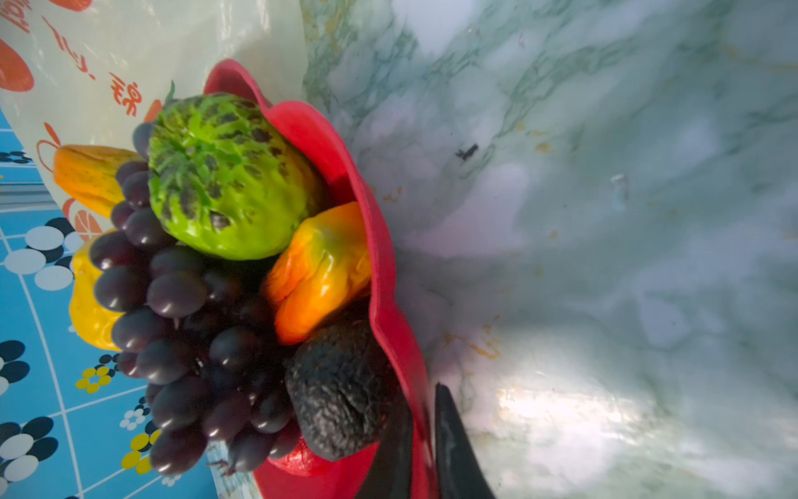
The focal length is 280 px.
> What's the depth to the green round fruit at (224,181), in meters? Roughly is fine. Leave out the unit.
0.10
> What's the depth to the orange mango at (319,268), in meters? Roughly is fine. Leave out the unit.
0.10
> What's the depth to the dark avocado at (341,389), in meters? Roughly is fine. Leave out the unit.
0.10
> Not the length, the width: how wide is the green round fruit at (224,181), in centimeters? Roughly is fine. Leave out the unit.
7
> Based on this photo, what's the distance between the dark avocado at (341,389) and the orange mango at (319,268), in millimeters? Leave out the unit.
39
